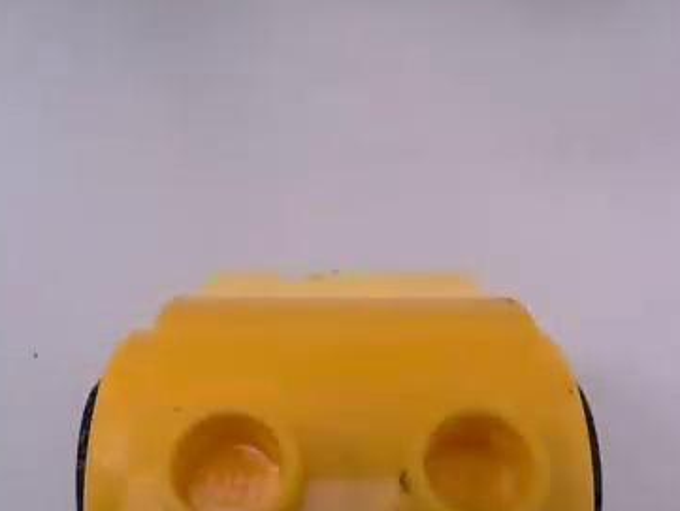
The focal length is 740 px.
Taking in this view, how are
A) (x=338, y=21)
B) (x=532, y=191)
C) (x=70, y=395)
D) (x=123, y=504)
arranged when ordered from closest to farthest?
1. (x=123, y=504)
2. (x=70, y=395)
3. (x=532, y=191)
4. (x=338, y=21)

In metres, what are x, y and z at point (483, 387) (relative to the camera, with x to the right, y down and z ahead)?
(0.015, 0.014, 0.077)

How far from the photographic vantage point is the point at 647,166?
146 mm

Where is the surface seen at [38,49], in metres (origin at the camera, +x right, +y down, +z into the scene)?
(-0.066, -0.045, 0.164)

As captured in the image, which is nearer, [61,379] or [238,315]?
[238,315]

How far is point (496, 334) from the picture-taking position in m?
0.08

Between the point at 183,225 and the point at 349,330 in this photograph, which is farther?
the point at 183,225

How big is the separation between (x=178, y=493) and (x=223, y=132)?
0.312 feet

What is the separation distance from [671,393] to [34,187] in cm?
12.0

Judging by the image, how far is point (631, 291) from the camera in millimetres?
129

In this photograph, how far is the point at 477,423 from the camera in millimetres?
73

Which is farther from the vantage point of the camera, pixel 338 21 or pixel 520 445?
pixel 338 21

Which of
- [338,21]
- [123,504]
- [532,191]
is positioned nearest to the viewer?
[123,504]

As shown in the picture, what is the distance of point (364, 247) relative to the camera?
134 millimetres

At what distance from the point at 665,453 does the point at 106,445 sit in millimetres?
84

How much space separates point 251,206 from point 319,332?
0.06m

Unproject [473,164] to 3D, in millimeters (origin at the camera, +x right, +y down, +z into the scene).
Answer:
(26, -18, 146)

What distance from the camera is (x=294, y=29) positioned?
168 mm

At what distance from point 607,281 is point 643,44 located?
2.61 inches

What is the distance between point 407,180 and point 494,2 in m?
0.06

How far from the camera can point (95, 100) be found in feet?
0.51

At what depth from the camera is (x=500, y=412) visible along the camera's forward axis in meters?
0.07

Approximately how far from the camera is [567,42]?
0.17 meters
